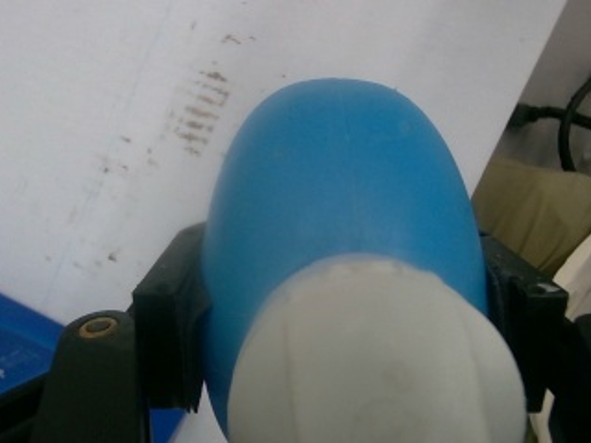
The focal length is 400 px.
1. i need the depth for the blue bottle at [342, 194]
Use a full sentence.
The depth of the blue bottle at [342, 194] is 77 millimeters.
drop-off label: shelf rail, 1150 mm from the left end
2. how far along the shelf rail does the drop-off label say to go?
the label says 1150 mm from the left end.
3. depth of the point at [144, 331]
Use a full sentence.
The point at [144, 331] is at a depth of 74 millimeters.
4. How far from the blue bottle at [342, 194] is the point at [165, 203]? Use a full sentence.
Measured point to point, the point at [165, 203] and the blue bottle at [342, 194] are 294 millimeters apart.
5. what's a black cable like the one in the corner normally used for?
carrying power or data
6. At what distance from the camera does the point at [292, 220] appear? Use a full sentence.
The distance between the lens and the point at [292, 220] is 76 millimeters.
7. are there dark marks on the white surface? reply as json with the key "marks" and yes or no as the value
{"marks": "yes"}
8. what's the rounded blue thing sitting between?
it's between the two black gripper jaws.
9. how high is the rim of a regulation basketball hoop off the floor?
it's 10 feet up, or about 3.05 metres.
